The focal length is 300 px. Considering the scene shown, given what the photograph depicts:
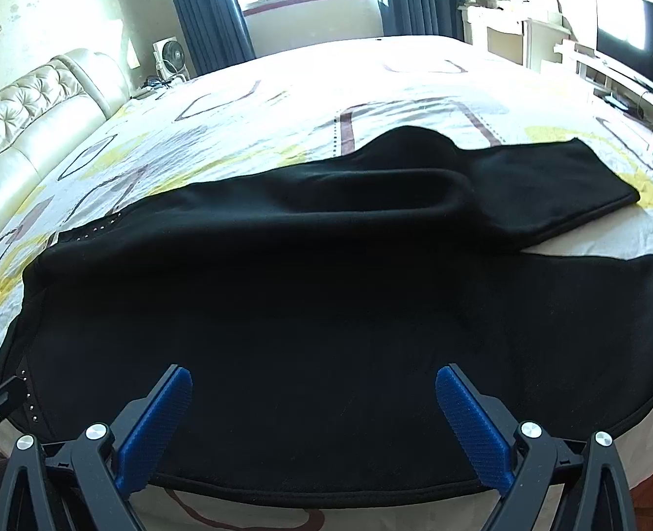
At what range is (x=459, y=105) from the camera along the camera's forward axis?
431mm

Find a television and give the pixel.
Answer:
[645, 47]

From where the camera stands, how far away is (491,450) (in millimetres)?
63

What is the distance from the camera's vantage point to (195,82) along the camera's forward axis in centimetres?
120.2

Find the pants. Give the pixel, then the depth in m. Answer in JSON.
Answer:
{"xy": [312, 307], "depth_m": 0.200}

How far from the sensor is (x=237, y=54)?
2.357 meters

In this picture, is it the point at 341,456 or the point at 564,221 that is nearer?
the point at 341,456

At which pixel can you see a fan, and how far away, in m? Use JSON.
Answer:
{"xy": [170, 57], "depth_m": 1.944}

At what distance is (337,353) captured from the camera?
0.576 ft

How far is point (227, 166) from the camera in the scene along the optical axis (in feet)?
1.261

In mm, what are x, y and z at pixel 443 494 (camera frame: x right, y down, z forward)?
(61, 114, 110)

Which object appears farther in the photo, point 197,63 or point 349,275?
point 197,63

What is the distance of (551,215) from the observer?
0.700ft

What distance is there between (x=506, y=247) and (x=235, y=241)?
0.694 ft

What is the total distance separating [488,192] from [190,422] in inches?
11.98

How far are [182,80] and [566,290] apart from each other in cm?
253.2

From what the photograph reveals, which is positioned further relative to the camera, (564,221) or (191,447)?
(564,221)

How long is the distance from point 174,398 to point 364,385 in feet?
0.347

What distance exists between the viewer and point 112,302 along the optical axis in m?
0.232

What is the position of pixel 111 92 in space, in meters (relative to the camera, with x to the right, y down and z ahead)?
(-1.239, -1.046, 1.206)
